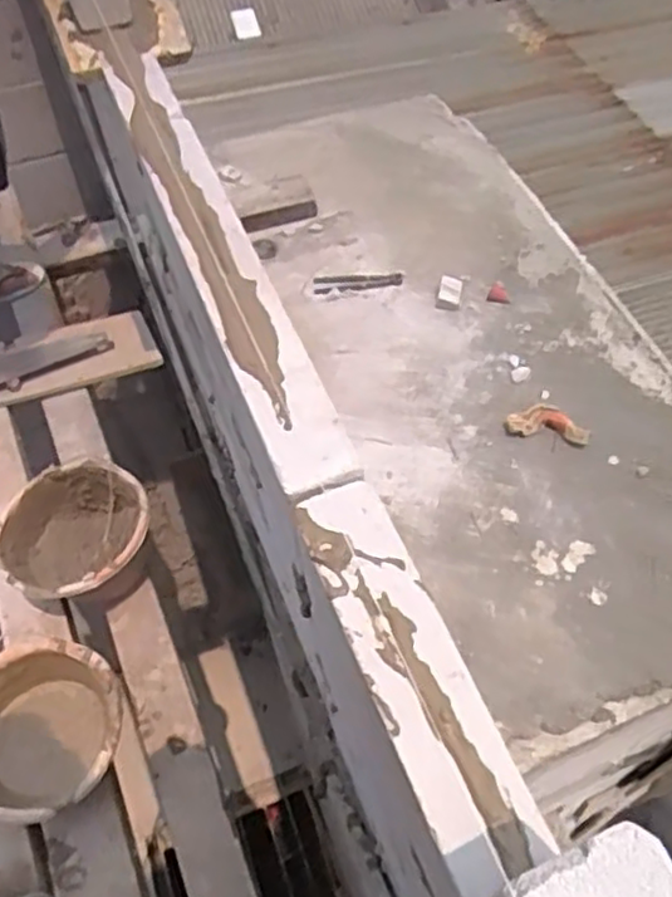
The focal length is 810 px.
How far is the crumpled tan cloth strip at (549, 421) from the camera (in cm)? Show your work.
Opposite edges: (505, 418), (589, 432)
Real size ≈ 18.2 cm
Size in the image = √((589 − 505)² + (432 − 418)²) = 85 px
Distance = focal length × real size / size in the image = 810 × 18.2 / 85 = 173.4 cm
